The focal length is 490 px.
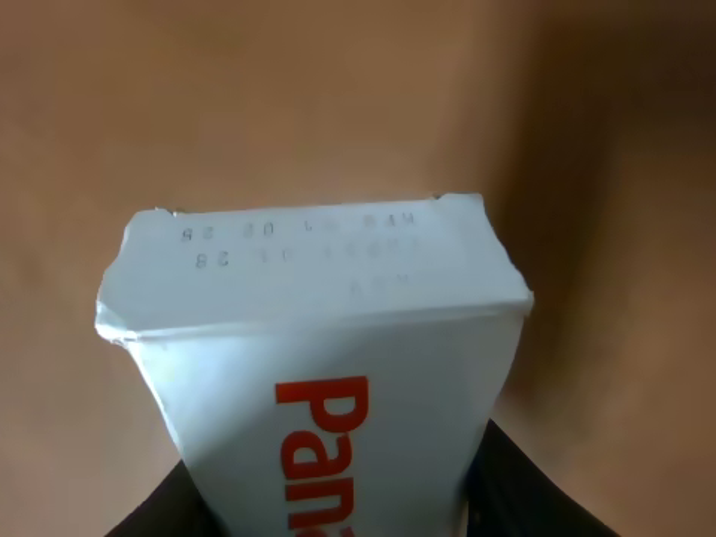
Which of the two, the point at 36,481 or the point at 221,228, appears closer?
the point at 221,228

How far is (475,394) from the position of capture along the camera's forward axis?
63 mm

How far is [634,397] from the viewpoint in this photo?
0.528 ft

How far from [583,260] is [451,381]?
0.374 feet

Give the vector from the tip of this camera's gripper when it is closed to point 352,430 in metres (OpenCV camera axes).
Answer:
(0.004, -0.013, -0.032)

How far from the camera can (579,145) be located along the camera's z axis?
15.1 centimetres

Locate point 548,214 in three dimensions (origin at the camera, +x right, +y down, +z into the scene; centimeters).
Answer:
(6.1, -1.7, 15.7)

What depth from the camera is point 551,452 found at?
0.172 meters

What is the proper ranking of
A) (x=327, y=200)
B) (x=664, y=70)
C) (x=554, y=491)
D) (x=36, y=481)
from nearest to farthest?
1. (x=554, y=491)
2. (x=664, y=70)
3. (x=327, y=200)
4. (x=36, y=481)

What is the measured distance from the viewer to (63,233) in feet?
0.718

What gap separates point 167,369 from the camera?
0.057 meters

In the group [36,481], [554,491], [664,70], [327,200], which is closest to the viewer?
[554,491]

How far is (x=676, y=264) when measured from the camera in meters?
0.150

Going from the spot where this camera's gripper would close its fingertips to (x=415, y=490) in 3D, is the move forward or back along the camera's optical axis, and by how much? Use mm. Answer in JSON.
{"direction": "back", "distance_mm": 24}

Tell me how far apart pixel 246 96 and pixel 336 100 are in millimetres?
36

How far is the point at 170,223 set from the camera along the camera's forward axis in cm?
6.7

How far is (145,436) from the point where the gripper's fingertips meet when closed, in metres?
0.173

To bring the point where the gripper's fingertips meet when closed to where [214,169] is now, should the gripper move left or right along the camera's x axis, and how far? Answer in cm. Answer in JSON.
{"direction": "left", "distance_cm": 5.3}

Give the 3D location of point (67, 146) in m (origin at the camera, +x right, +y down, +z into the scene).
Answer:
(-0.129, -0.054, 0.208)

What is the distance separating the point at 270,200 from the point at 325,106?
0.041m

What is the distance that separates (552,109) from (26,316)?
256 millimetres

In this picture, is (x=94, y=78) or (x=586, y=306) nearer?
(x=586, y=306)

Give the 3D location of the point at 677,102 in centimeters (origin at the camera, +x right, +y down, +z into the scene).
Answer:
(9.2, -4.8, 14.1)

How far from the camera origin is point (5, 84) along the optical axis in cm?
21.1

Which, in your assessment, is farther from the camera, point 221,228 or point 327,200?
point 327,200

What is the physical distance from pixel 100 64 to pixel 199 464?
0.191 meters

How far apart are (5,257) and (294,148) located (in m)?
0.168
